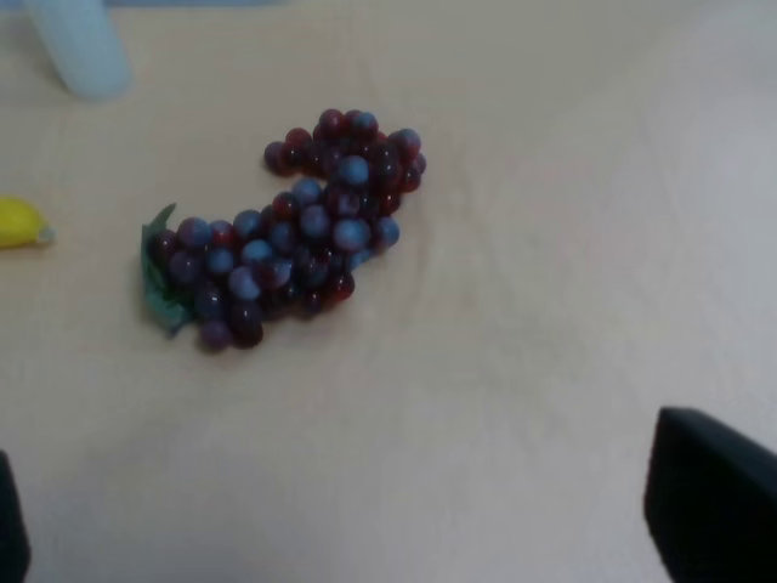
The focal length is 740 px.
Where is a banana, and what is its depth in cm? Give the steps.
Pixel: (18, 225)
Opposite edges: (26, 202), (26, 247)
Span in the image = 247 - 202 = 45 px
Actual span ≈ 2.8 cm
Distance from the camera = focal length * actual span / span in the image = 740 * 2.8 / 45 = 46.0 cm
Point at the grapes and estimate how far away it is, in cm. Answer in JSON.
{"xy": [285, 249], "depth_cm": 41.3}
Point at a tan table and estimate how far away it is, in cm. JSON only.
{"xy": [559, 278], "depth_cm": 44.5}
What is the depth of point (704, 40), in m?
0.559
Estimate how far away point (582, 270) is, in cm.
44.7
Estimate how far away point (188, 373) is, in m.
0.422
